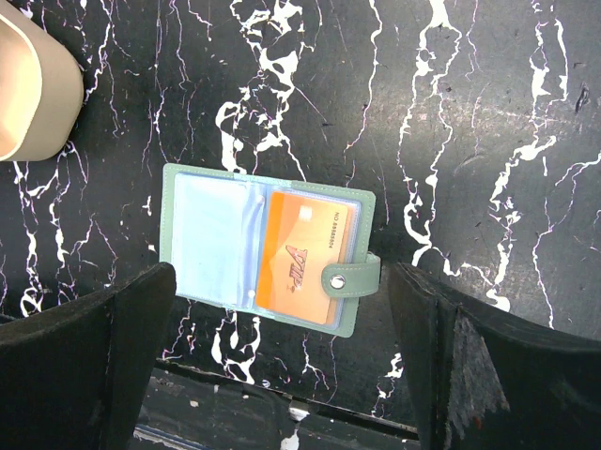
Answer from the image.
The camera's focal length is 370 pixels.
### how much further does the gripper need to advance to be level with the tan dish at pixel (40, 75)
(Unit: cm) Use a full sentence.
The approach depth from the fingertips to the tan dish at pixel (40, 75) is about 16.5 centimeters.

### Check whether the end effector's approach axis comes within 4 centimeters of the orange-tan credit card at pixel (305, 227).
No.

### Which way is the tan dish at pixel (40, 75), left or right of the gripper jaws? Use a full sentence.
The tan dish at pixel (40, 75) lies to the gripper's left.

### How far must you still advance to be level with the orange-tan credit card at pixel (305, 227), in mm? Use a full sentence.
The forward offset of the orange-tan credit card at pixel (305, 227) from the gripper's fingertips along the approach axis is 79 millimeters.

